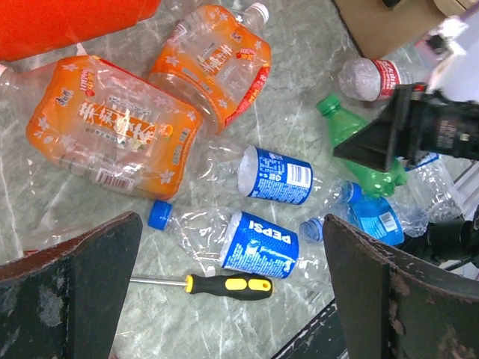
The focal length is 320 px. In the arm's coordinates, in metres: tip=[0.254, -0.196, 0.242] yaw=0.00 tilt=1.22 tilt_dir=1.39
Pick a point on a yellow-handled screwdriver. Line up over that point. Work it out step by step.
Yellow-handled screwdriver: pixel (227, 284)
Going straight down, the gripper lands at: (143, 250)
Offset right in the image: about 0.090 m
Offset up in the image: about -0.033 m
Image right, in the arm's axes = (cos(yaw), sin(yaw)) = (cos(0.00), sin(0.00)) = (1.000, 0.000)
Image up, in the arm's axes = (-sin(yaw), cos(yaw)) = (0.000, 1.000)
Move = offset right * image right + offset up * image up = 0.090 * (1.000, 0.000) + (-0.033) * (0.000, 1.000) = (0.090, -0.033) m
Target = tip + move = (0.254, -0.196) + (0.090, -0.033) = (0.344, -0.229) m
Distance to move = sqrt(0.090^2 + (-0.033)^2) = 0.096 m
Lined up already (within 0.02 m)? 0.096 >= 0.02, so no
